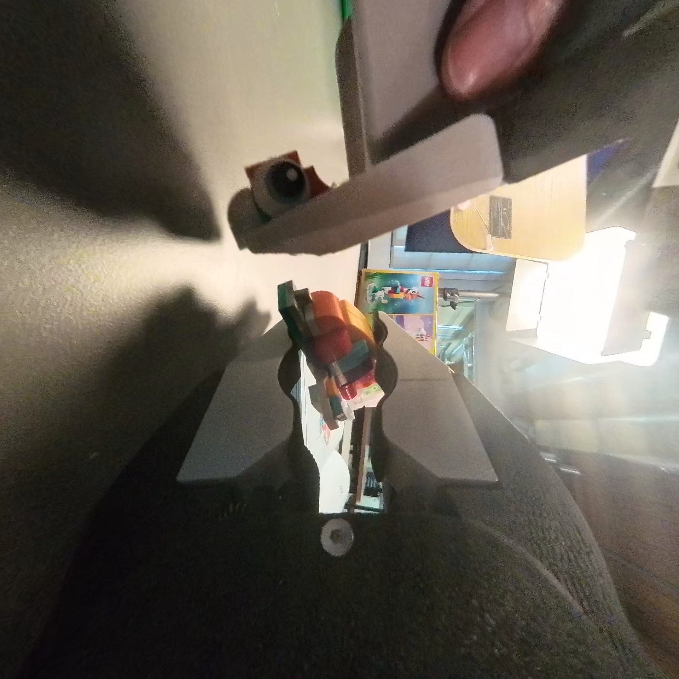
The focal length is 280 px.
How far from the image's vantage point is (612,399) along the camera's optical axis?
8.427 feet

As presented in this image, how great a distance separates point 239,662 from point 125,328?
0.063 m

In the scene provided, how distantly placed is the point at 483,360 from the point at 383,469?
553.4cm

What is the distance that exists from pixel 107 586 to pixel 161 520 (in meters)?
0.011

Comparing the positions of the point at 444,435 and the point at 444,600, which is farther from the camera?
the point at 444,435

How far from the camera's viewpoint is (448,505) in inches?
2.39

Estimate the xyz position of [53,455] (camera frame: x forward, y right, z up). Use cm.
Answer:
(5.2, -5.2, -2.1)

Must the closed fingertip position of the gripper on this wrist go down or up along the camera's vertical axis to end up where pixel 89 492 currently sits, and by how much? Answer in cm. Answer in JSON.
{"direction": "down", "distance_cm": 4.5}

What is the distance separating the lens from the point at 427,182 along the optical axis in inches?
2.51

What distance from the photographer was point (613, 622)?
0.044m

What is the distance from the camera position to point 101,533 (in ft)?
0.179

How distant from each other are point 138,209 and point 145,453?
0.189 ft

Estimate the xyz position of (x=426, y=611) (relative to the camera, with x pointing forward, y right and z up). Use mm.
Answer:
(42, 13, -40)

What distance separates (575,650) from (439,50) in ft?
0.349

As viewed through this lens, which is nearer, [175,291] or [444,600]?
[444,600]

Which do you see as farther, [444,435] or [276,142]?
[276,142]

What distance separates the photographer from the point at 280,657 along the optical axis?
38 mm

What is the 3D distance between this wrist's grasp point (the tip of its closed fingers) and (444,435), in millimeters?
93

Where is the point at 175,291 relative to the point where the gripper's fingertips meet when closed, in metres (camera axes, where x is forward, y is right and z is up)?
(-0.075, -0.045, 0.000)

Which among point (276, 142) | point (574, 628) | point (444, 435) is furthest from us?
point (276, 142)

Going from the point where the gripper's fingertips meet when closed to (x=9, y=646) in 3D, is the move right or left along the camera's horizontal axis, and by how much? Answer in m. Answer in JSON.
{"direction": "left", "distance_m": 0.055}

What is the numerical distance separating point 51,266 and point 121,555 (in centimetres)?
5.3

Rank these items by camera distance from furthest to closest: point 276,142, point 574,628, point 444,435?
point 276,142
point 444,435
point 574,628

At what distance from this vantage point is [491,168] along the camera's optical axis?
0.198 ft

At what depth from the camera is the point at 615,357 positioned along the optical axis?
1.510 ft

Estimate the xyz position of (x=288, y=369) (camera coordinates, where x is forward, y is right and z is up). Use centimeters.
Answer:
(10.1, -1.8, -1.1)

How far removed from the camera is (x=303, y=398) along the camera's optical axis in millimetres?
186
